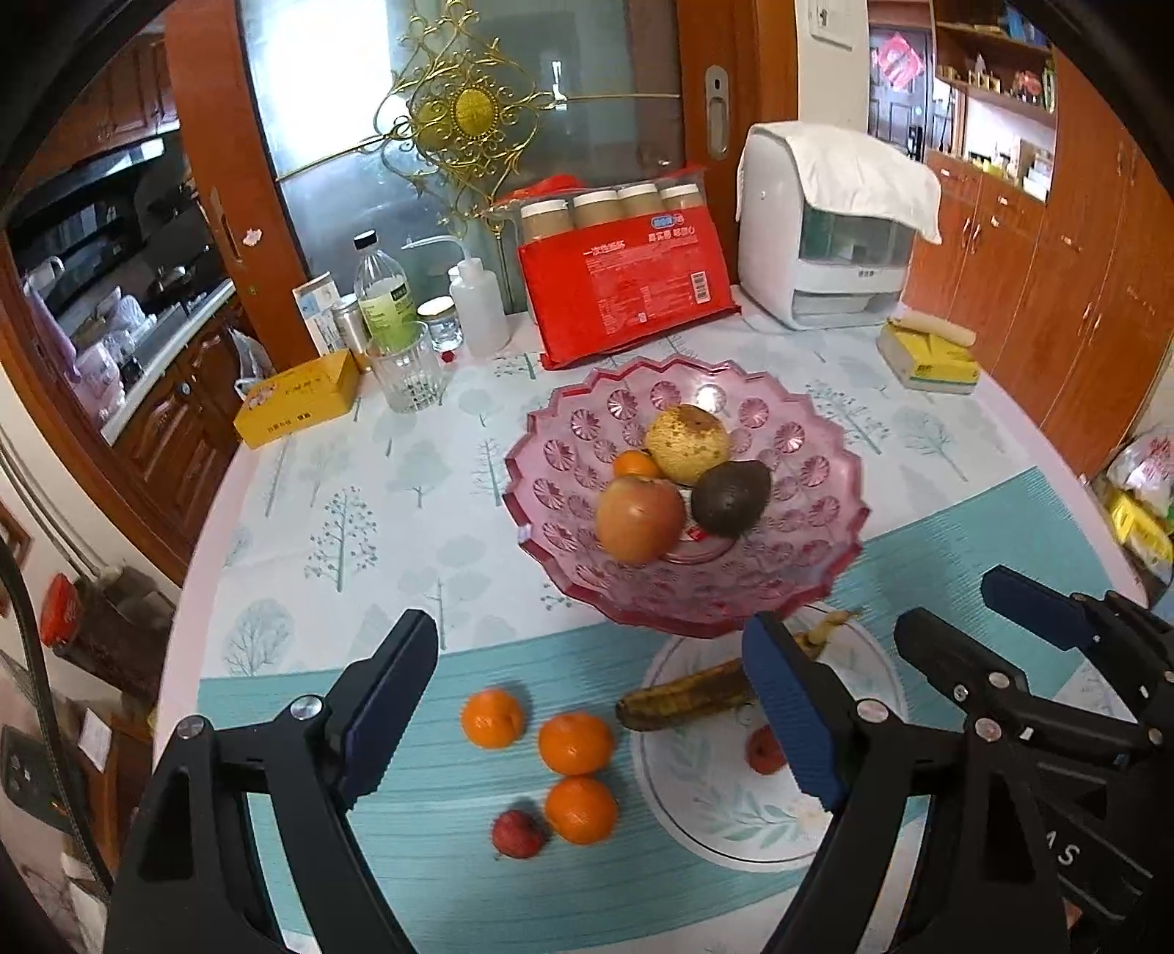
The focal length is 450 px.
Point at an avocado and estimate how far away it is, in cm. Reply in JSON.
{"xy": [731, 496], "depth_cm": 32.5}
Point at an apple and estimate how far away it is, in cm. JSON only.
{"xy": [639, 518], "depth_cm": 31.0}
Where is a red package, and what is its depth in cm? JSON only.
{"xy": [624, 294], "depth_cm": 49.6}
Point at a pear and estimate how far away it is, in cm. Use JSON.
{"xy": [690, 445], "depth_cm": 35.2}
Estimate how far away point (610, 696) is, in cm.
28.8
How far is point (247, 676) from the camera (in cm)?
30.2
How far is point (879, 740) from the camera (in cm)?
6.0
